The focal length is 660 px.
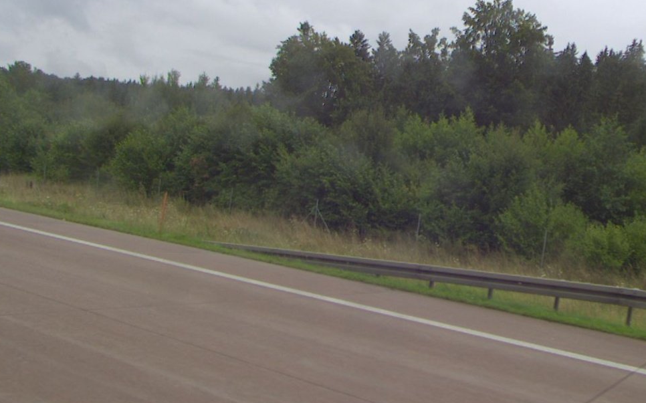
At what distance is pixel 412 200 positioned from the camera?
105 feet

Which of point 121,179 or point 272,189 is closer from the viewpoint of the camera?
point 272,189

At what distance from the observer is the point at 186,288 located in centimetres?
993

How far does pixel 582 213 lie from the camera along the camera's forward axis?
3023 cm

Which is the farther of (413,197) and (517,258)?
(413,197)

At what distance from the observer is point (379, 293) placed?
12.0m

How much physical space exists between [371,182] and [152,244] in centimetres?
1522

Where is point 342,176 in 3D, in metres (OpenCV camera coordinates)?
(0.98, -1.08, 30.22)

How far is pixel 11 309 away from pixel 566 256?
19.2 metres

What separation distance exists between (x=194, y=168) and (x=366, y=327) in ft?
99.6

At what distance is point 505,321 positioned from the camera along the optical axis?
401 inches

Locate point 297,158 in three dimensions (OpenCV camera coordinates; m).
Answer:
(-1.23, -2.13, 34.14)

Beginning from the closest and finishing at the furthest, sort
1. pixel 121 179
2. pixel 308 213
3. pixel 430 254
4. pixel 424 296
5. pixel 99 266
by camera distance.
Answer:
pixel 99 266 → pixel 424 296 → pixel 430 254 → pixel 308 213 → pixel 121 179

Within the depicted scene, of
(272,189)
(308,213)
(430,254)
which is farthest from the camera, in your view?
(272,189)

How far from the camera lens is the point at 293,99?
77468 millimetres

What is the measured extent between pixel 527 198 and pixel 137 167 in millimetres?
22791

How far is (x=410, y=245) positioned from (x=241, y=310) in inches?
709

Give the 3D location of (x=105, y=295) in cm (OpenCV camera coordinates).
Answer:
(-265, 112, 854)

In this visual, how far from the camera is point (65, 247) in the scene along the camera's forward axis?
13.2m

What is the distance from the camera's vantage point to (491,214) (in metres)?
27.2

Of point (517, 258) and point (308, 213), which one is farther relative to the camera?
point (308, 213)

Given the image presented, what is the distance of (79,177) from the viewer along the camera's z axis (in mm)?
47433

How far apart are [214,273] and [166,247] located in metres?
4.03
